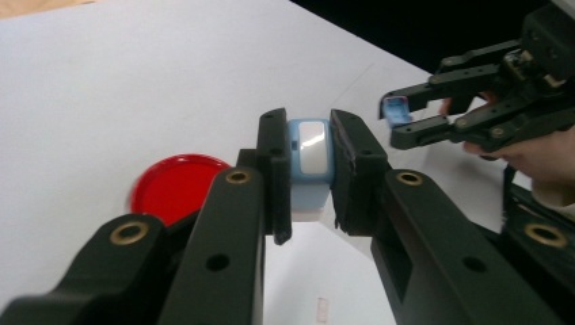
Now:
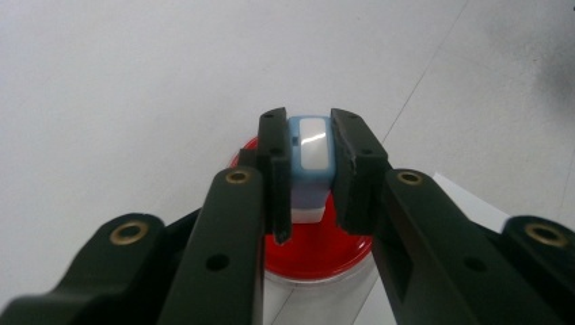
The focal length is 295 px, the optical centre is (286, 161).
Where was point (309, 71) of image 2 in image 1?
[219, 123]
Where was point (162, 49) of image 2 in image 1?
[108, 89]
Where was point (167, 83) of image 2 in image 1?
[107, 113]
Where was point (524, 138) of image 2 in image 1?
hidden
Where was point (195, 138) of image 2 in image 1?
[120, 155]
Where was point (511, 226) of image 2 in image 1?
on the gripper
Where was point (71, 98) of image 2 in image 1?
[19, 110]
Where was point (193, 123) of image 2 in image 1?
[121, 144]
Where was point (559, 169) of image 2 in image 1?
hidden
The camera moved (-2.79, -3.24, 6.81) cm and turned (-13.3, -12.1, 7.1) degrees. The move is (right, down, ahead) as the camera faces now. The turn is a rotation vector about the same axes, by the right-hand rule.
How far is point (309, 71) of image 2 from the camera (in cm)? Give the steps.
Match in image 1: (219, 123)
Lens distortion: small
Without the rotation = (219, 123) rotated by (13.3, 12.1, -7.1) degrees = (272, 57)
Parallax in x = 272 - 309 = -37 px
Pixels from centre = 272 - 286 = -14 px
Depth = (focal length × move right - pixels from centre × move ahead) / parallax = (295 × (-2.79) - (-14) × 6.81) / (-37) = (-823.05 - (-95.34)) / (-37) = -727.71 / (-37) = 19.7 cm
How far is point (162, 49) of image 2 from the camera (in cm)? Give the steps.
Match in image 1: (108, 89)
Lens distortion: small
Without the rotation = (108, 89) rotated by (13.3, 12.1, -7.1) degrees = (164, 42)
Parallax in y = 42 - 49 = -7 px, too small to triangulate
Estimated depth ≈ 20.1 cm
